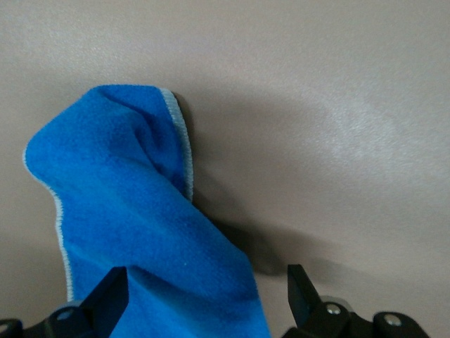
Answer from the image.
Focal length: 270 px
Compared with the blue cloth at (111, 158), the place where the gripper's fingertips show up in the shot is lower.
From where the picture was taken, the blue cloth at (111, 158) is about 13 centimeters away.
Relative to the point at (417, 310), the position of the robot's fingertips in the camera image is higher.
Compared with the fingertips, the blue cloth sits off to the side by 4 centimeters to the left.
